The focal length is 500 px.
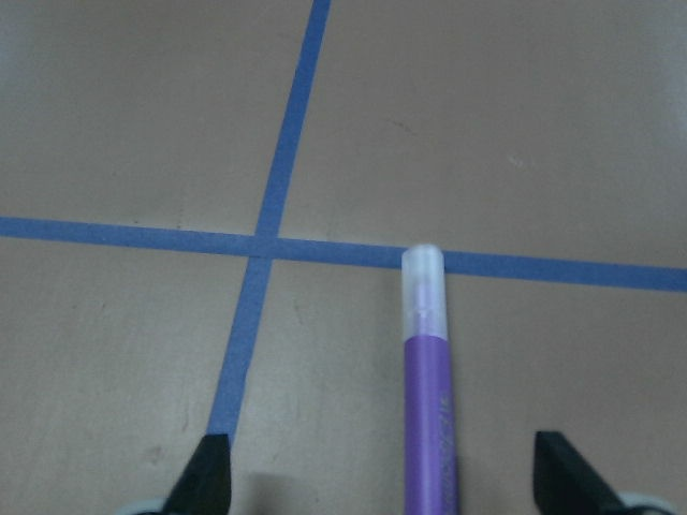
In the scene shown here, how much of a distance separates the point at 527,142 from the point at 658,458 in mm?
132

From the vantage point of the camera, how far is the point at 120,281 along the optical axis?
199 millimetres

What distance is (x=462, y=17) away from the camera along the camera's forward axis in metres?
0.263

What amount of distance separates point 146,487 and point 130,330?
57 mm

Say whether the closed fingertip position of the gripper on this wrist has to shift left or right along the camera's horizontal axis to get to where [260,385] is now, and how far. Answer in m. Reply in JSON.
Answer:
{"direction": "left", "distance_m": 0.043}

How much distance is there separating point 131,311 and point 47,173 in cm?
9.1

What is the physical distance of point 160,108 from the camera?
0.246 meters

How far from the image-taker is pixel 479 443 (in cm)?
16.0

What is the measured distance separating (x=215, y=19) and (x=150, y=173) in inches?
4.29

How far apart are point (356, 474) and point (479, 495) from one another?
0.038 m

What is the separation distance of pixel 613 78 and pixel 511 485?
0.622 ft

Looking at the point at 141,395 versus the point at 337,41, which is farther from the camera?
the point at 337,41

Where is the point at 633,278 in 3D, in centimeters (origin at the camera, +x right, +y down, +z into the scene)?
(10.6, 0.8, 18.4)

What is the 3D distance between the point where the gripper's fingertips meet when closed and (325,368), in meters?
0.031

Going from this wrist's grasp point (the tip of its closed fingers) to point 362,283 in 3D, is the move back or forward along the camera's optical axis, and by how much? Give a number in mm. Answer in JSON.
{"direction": "forward", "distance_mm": 31}

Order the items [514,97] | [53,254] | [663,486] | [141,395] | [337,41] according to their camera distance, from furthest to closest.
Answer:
[337,41] > [514,97] > [53,254] > [141,395] > [663,486]

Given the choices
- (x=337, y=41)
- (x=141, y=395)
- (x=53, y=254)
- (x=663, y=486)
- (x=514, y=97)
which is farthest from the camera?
(x=337, y=41)

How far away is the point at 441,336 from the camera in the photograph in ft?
0.555

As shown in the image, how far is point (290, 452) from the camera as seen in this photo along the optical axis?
0.535ft

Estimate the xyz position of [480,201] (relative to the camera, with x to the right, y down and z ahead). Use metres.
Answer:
(0.055, -0.023, 0.205)

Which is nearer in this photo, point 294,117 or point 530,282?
point 530,282

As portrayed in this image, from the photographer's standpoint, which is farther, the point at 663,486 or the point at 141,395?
the point at 141,395

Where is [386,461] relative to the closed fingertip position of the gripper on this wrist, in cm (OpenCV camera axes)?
(0.1, 0.7, -0.1)

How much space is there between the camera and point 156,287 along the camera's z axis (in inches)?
7.75

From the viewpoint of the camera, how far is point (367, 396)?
170mm

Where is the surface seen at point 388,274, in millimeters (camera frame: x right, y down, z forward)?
(16, 7, 192)

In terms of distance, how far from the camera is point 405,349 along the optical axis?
17.1 centimetres
